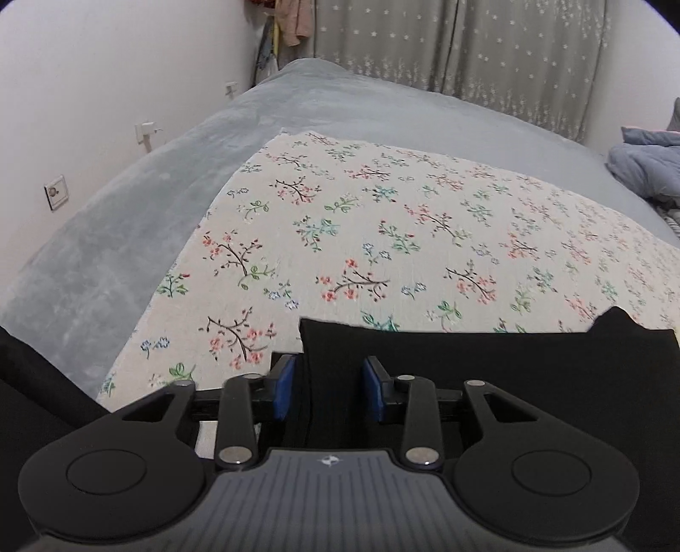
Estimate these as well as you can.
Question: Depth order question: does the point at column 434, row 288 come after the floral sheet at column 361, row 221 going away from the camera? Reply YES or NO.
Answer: NO

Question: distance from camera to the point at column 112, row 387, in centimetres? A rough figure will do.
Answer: The point at column 112, row 387 sits about 16 centimetres away.

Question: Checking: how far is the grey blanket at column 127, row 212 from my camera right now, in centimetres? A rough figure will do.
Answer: 27 centimetres or so.

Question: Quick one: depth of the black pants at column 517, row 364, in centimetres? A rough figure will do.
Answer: 18 centimetres or so.

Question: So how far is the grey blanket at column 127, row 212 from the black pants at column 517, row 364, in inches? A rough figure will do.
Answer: The distance is about 15 inches.

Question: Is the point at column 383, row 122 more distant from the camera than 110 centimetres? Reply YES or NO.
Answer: NO

